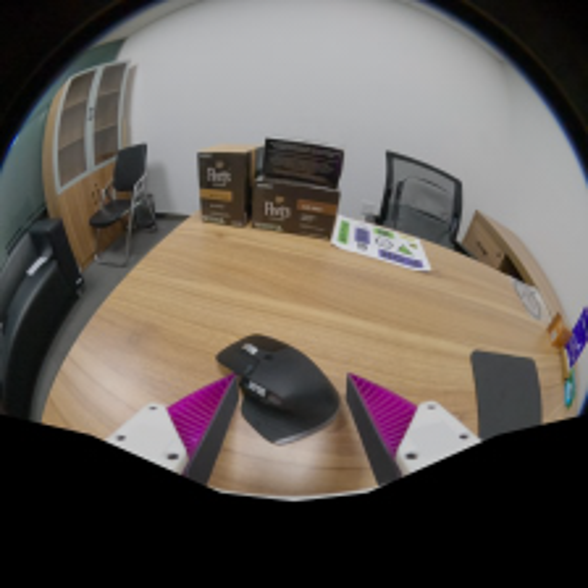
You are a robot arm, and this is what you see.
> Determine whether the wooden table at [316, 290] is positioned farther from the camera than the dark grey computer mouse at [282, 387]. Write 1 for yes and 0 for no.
1
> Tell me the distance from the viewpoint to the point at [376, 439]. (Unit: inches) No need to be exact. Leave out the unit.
3
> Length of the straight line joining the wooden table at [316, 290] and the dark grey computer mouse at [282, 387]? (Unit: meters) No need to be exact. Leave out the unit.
0.17
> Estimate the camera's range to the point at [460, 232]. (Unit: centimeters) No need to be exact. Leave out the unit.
139
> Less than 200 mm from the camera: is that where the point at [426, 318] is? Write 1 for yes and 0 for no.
0
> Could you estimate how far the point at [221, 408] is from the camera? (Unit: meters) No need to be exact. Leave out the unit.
0.11
